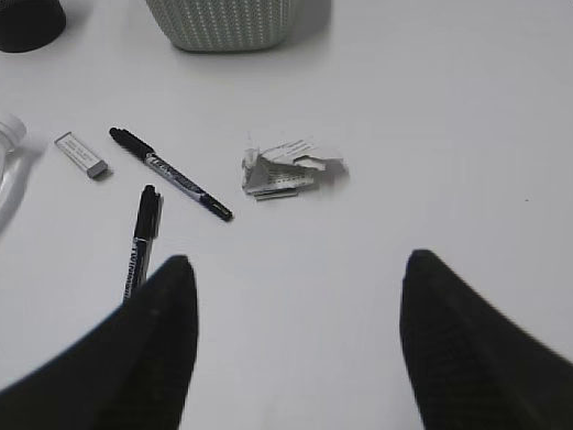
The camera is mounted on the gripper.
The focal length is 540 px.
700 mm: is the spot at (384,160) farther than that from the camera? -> no
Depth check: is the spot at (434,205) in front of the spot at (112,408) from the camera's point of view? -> no
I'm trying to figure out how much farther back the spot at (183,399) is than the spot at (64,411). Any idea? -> approx. 44 mm
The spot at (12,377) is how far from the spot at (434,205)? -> approx. 302 mm
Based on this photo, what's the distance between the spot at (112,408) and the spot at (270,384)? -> approx. 273 mm
